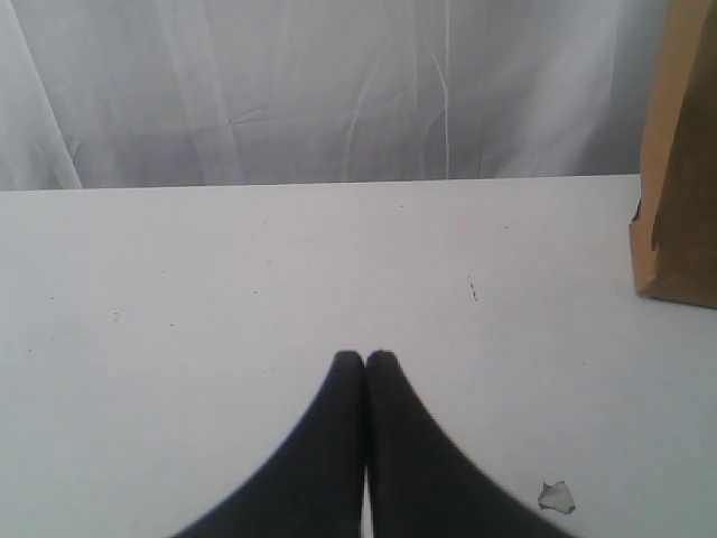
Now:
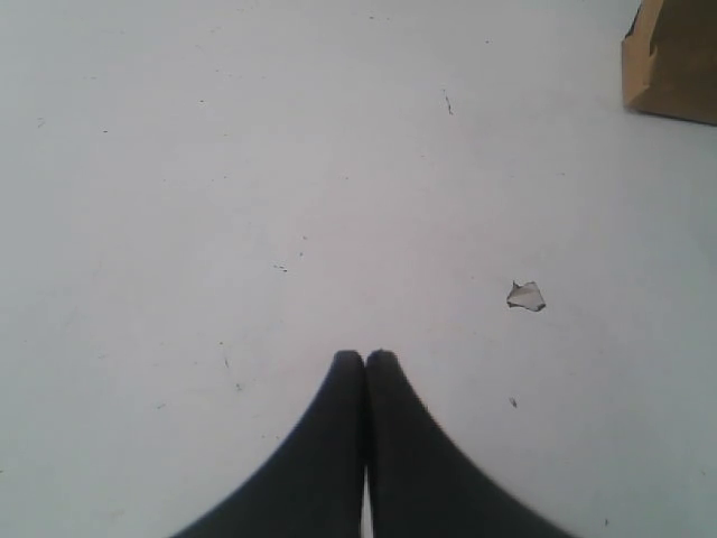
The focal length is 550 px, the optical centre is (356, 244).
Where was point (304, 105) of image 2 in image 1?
[342, 293]
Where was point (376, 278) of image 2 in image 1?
hidden
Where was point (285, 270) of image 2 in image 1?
hidden
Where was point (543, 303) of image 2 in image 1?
[574, 504]
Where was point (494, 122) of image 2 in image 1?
[516, 307]
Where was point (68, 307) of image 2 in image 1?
[132, 509]
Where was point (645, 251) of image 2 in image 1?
[669, 446]
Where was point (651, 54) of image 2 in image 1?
[653, 249]
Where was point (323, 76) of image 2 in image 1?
[358, 264]
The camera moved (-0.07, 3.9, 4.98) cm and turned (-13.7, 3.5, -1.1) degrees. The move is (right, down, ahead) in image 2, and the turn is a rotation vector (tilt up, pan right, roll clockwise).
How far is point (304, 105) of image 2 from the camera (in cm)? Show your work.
In image 1: (342, 293)
Lens distortion: small
With the camera's turn undone = (342, 293) rotated by (13.7, -3.5, 1.1) degrees = (308, 160)
Parallax in y = 160 - 105 = 55 px
Pixels from centre = 160 - 244 = -84 px
Depth = (focal length * move down - pixels from centre * move ahead) / parallax = (550 * 3.9 - (-84) * 4.98) / 55 = (2145 - (-418.32)) / 55 = 2563.32 / 55 = 46.6 cm
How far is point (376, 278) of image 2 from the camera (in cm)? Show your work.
In image 1: hidden, so can't triangulate
Estimated depth: about 32.1 cm
